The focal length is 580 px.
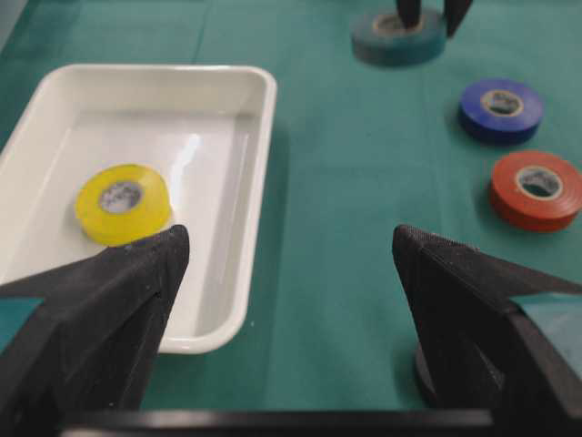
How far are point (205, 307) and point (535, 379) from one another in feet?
1.19

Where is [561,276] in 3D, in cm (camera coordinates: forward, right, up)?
(44.1, 21.3, -4.7)

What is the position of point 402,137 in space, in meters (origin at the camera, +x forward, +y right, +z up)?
(0.543, 0.112, 0.071)

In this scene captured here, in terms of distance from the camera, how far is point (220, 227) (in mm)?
486

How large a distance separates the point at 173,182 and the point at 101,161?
0.251 ft

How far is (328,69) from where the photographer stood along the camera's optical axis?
614 mm

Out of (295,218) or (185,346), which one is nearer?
(185,346)

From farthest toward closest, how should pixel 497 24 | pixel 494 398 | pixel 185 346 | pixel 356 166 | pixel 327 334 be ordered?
1. pixel 497 24
2. pixel 356 166
3. pixel 327 334
4. pixel 185 346
5. pixel 494 398

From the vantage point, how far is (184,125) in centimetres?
56.8

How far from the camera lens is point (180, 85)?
0.56 meters

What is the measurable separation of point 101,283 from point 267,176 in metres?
0.41

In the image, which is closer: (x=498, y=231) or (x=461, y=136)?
(x=498, y=231)

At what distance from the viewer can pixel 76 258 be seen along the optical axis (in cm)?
47.0

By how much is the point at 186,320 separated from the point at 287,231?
0.361 ft

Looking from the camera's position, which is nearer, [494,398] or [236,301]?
[494,398]

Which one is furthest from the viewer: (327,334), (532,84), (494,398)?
(532,84)

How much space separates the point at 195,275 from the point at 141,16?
385mm

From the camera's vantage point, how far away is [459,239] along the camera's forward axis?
46.7 cm

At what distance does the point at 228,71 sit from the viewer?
555 mm

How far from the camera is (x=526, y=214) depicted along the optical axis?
1.503ft

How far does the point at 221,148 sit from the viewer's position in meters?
0.55

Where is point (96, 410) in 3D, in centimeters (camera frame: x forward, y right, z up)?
(12.1, -3.9, -4.1)

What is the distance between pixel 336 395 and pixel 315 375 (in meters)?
0.02
